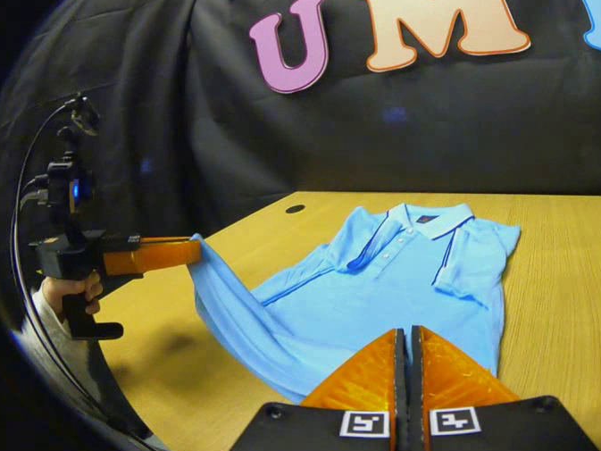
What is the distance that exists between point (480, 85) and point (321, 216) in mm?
479

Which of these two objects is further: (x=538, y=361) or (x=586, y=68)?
(x=586, y=68)

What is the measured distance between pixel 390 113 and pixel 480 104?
208 millimetres

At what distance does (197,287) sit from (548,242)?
0.455 m

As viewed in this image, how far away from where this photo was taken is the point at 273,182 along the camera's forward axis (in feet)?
3.120

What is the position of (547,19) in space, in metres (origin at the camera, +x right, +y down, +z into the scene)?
(0.418, -0.468, 0.248)

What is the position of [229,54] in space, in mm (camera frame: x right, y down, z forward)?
(-291, -599, 763)

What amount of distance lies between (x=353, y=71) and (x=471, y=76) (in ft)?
0.905

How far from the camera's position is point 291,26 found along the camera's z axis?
0.596 meters

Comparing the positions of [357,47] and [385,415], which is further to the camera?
[357,47]

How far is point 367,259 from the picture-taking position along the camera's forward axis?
0.418m

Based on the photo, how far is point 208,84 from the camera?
88.7 centimetres

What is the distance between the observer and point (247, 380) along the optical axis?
254 mm

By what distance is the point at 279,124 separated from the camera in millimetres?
798

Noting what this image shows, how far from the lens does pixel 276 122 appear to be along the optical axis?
80.1cm

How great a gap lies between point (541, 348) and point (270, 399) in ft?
0.825

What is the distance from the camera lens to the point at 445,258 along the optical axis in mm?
354

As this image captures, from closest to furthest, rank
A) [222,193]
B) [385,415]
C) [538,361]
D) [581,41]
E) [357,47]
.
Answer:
[385,415] < [538,361] < [581,41] < [357,47] < [222,193]

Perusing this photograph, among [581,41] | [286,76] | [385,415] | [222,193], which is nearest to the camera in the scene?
[385,415]

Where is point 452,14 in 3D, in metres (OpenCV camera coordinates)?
(0.257, -0.499, 0.374)

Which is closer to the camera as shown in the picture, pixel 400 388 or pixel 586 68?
pixel 400 388

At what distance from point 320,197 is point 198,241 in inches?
21.57

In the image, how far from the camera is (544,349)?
157 mm
